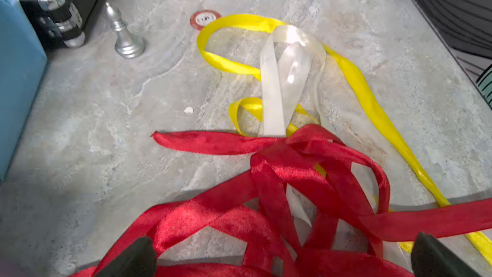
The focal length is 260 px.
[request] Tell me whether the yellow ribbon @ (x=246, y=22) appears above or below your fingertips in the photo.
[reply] The yellow ribbon @ (x=246, y=22) appears above the fingertips in the photo.
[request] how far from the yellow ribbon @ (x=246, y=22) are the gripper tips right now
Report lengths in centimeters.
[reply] It's 28.9 cm.
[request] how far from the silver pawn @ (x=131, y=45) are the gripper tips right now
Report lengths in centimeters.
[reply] It's 27.8 cm.
